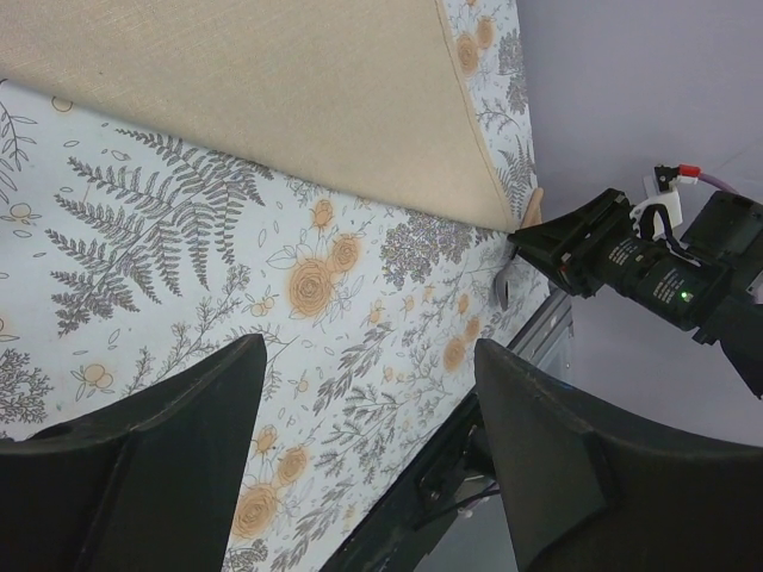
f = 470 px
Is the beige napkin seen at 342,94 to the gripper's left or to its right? Left, judging by the image.
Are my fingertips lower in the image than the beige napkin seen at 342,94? Yes.
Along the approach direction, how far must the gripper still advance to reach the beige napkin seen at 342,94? I'd say 25.1 centimetres.
